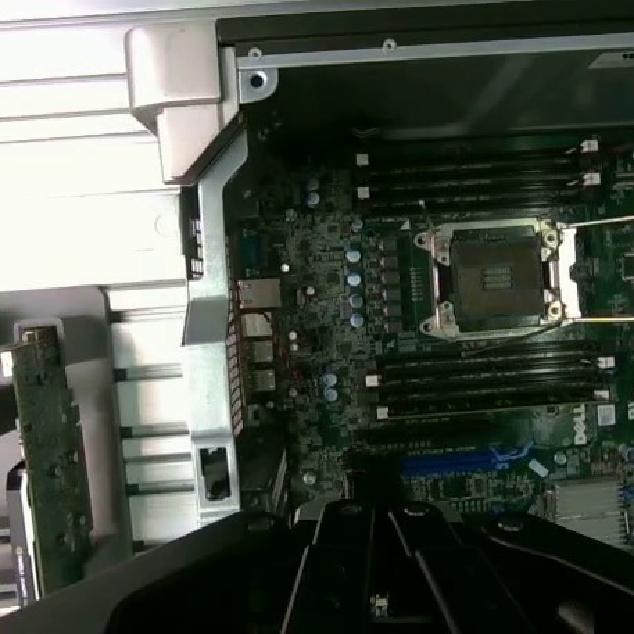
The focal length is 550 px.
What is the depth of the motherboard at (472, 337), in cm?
35.8
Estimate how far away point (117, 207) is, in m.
0.365
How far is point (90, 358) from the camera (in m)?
0.359
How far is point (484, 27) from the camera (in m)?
0.202
